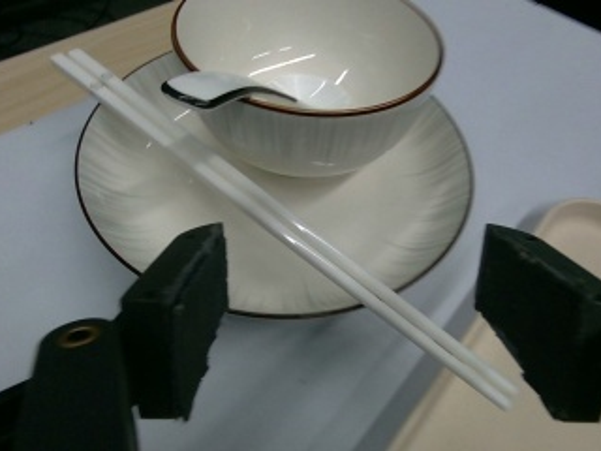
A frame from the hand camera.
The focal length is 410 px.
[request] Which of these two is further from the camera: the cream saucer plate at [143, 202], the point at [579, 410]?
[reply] The cream saucer plate at [143, 202]
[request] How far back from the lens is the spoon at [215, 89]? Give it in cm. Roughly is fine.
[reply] Around 12 centimetres
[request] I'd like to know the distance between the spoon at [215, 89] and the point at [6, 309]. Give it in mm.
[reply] Around 132 millimetres
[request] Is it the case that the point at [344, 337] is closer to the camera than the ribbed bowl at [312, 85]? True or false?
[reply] True
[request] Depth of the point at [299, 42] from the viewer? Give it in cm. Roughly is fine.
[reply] Around 21 centimetres
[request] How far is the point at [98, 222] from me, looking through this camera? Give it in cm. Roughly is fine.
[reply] Around 16 centimetres
